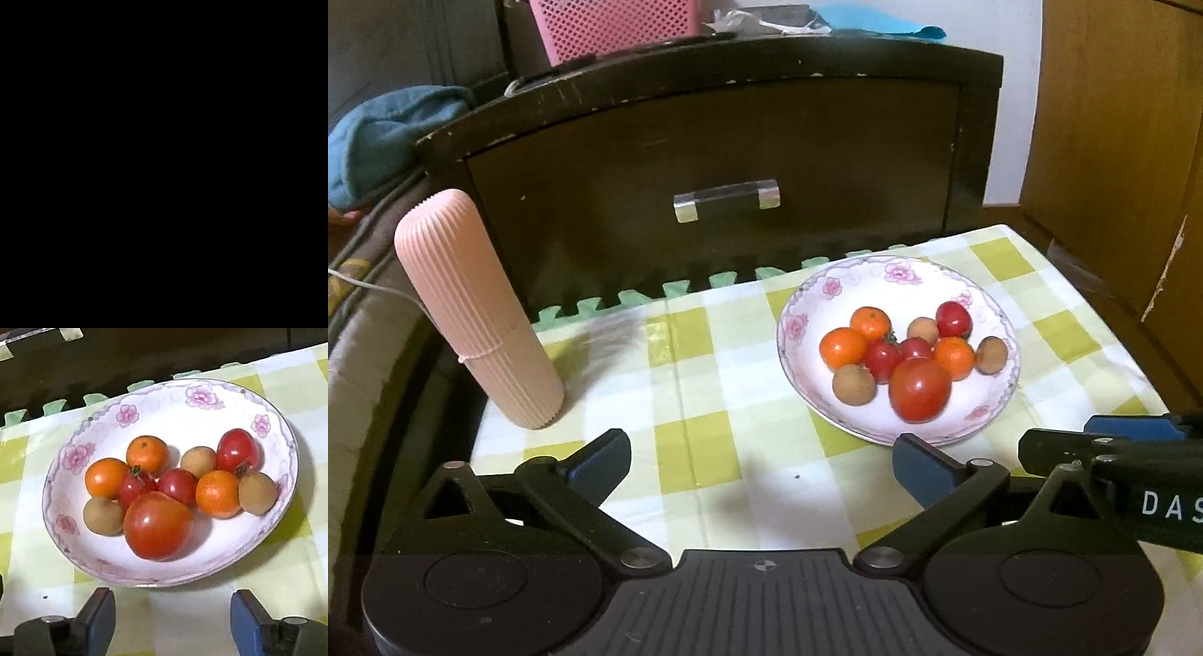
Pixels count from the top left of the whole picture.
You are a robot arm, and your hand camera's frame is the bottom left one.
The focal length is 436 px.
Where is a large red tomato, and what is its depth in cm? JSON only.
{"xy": [157, 525], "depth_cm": 26.0}
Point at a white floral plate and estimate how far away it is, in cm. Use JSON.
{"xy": [272, 420], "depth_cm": 29.9}
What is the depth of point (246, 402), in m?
0.319
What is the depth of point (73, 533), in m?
0.296
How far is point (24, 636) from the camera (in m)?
0.087
